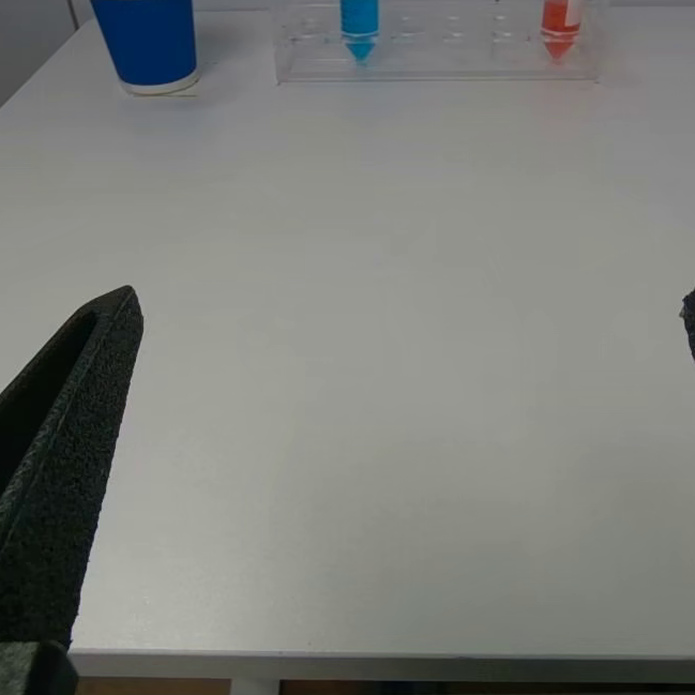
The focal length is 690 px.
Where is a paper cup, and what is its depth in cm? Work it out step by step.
Position in the image: (147, 32)
Edges: (98, 21), (192, 15)
Size in the image = √((192 - 98)² + (21 - 15)²) = 94 px
True size ≈ 6.3 cm
Depth = focal length × true size / size in the image = 690 × 6.3 / 94 = 46.2 cm
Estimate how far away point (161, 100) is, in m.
0.497
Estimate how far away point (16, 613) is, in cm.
7.4
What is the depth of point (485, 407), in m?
0.274
